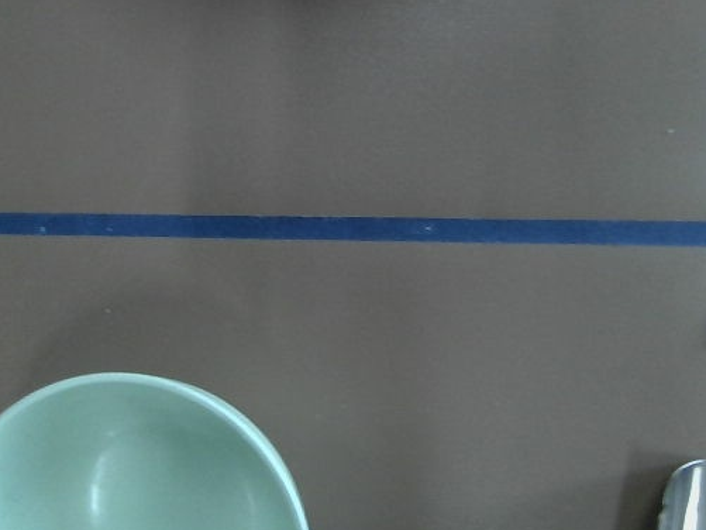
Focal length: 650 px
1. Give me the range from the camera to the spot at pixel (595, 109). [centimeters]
26.7 cm
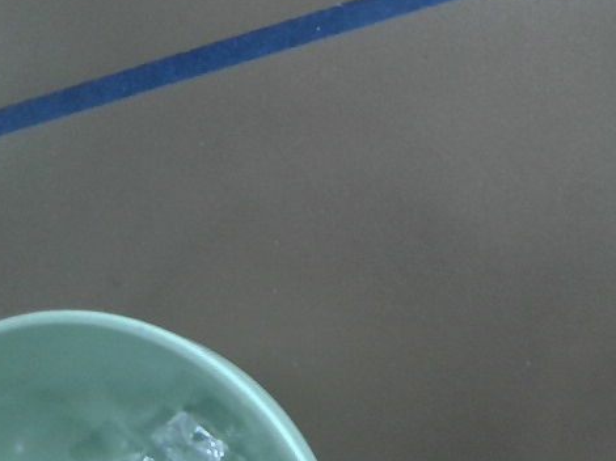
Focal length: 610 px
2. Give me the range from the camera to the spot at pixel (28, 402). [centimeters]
17.7 cm
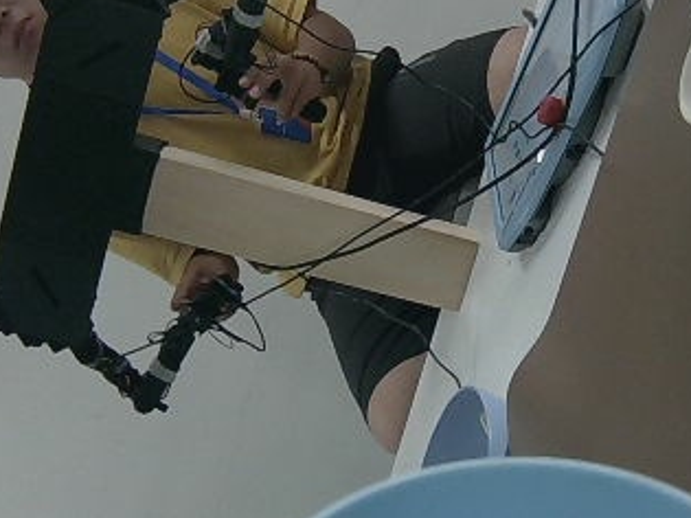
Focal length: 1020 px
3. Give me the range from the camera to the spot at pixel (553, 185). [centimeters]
98.4 cm
